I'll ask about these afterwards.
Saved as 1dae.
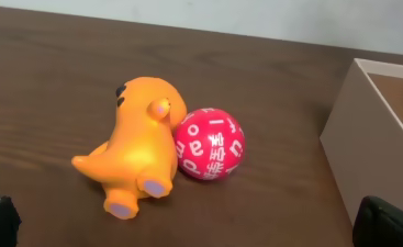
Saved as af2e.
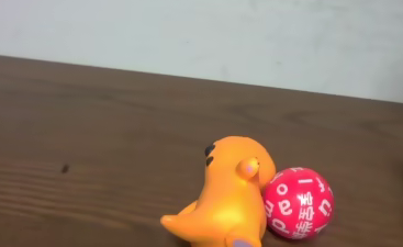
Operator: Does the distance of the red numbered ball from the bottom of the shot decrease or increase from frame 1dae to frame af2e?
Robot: decrease
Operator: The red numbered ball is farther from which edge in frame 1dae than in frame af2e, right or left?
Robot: right
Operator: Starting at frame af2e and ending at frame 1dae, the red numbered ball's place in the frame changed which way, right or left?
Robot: left
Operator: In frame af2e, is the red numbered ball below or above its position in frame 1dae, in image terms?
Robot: below
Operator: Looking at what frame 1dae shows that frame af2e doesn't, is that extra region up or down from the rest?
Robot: down
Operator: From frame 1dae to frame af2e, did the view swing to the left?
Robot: yes
